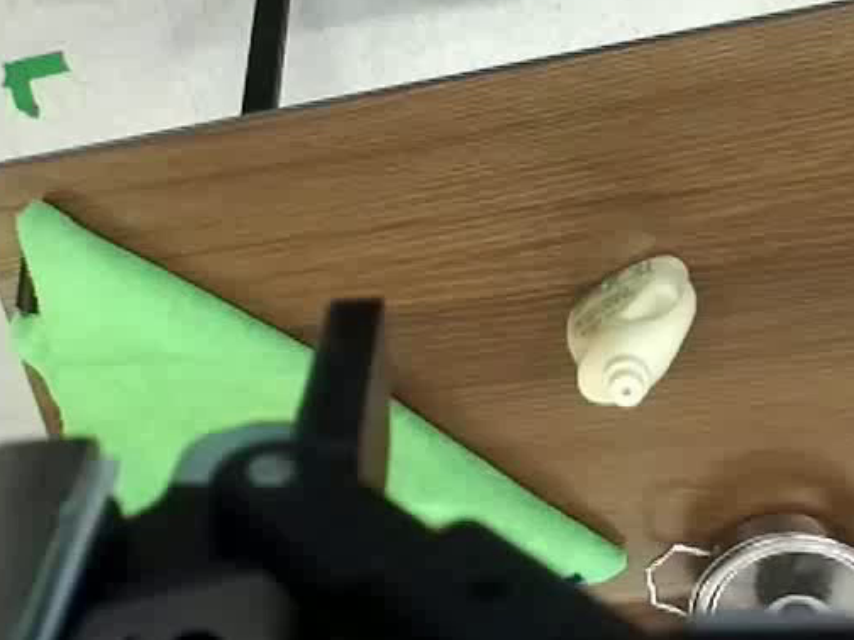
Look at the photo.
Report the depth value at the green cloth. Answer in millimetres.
632 millimeters
